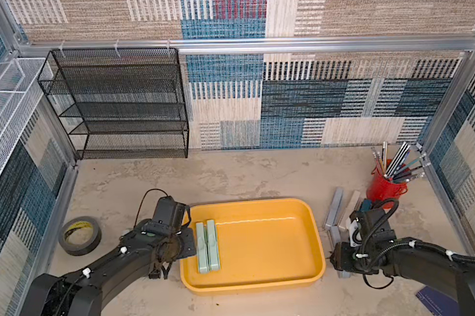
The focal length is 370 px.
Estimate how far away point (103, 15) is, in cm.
90.7
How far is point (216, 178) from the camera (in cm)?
116.1
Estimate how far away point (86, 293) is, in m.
0.472
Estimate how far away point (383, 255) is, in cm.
70.2
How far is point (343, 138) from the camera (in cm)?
124.8
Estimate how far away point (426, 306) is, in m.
0.893
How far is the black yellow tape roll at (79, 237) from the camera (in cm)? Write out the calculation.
True size ≈ 11.5 cm
Endpoints: (58, 237), (100, 237)
Size in pixels = 100 − 58 = 42 px
Distance from the camera = focal length × true size / size in pixels = 370 × 11.5 / 42 = 101.3 cm
